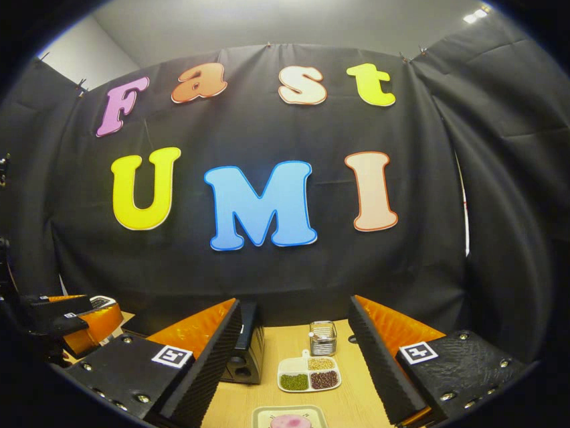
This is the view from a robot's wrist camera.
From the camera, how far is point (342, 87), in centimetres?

66.1 centimetres.

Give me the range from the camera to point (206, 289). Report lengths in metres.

0.666 metres.

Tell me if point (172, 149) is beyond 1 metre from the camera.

No.

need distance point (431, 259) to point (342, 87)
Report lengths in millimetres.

834 millimetres.

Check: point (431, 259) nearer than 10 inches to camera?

No.

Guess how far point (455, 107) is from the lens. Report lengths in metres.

0.552 metres.

